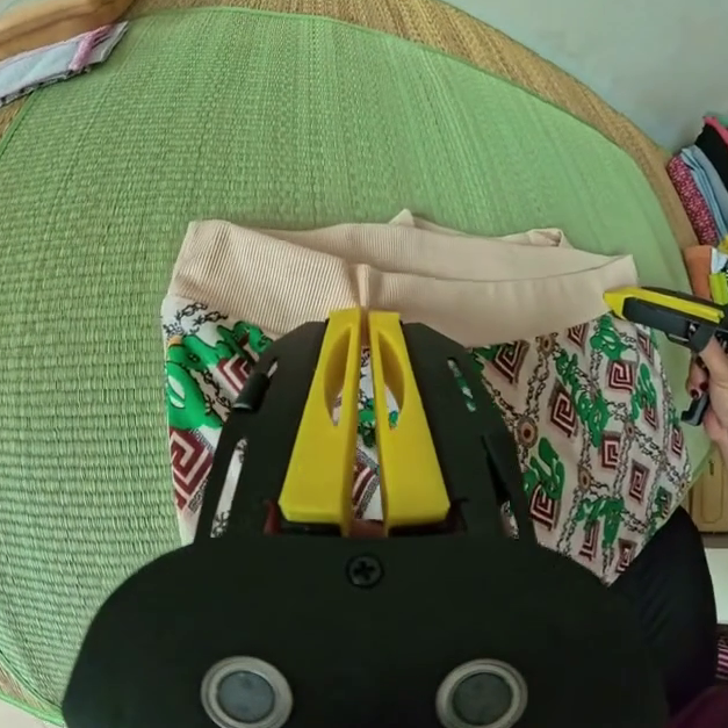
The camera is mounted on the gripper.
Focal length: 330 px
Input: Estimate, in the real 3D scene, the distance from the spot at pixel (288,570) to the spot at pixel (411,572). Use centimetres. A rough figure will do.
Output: 2 cm
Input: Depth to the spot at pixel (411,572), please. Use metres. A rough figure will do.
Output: 0.05 m
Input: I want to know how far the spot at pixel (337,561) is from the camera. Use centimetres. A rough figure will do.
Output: 5 cm
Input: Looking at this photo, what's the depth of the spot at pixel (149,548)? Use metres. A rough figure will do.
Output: 0.14 m
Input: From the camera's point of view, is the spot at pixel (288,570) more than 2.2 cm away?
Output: Yes
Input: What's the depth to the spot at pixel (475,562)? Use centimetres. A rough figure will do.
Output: 5 cm
